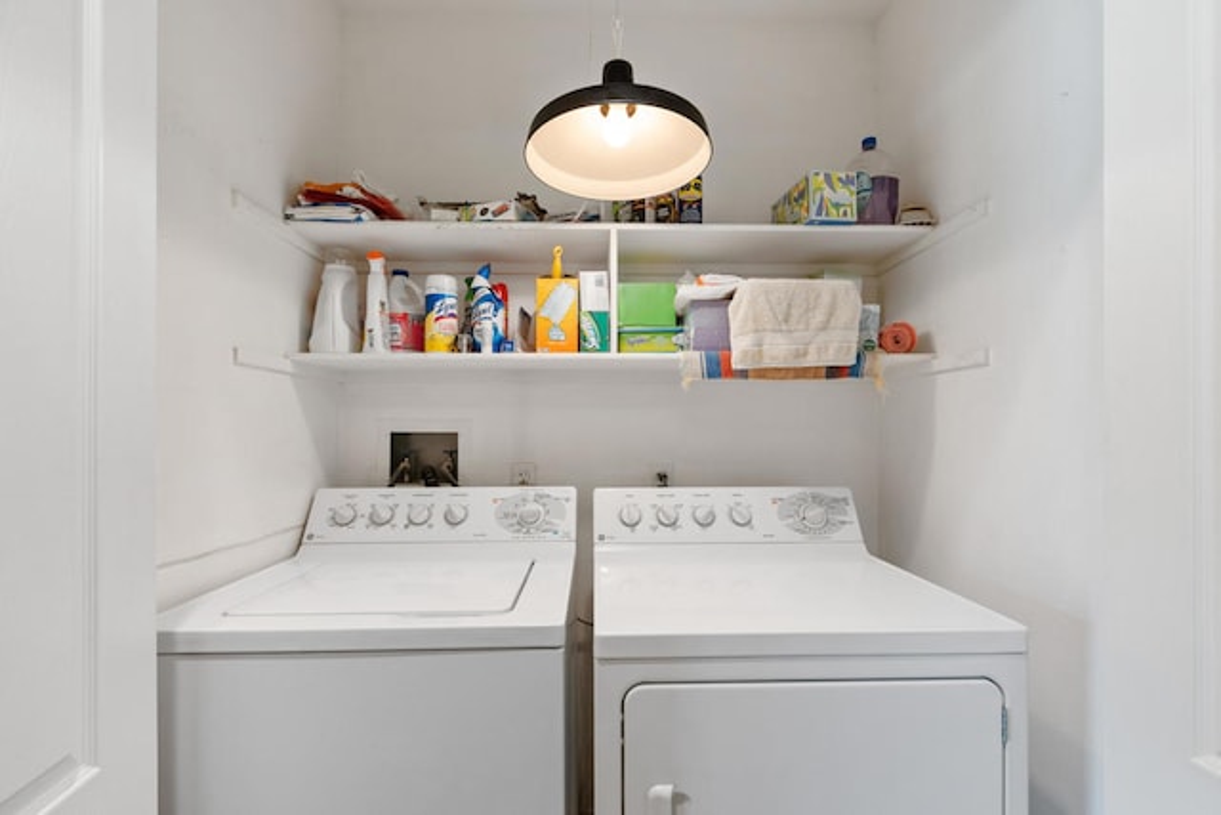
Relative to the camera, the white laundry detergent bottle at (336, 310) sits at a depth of 5.3 feet.
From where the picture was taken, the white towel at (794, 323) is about 4.9 feet away.
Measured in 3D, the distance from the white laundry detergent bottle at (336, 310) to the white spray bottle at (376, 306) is 0.3 feet.
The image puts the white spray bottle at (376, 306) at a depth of 5.2 feet.
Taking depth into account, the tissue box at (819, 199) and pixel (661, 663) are 3.7 feet apart.
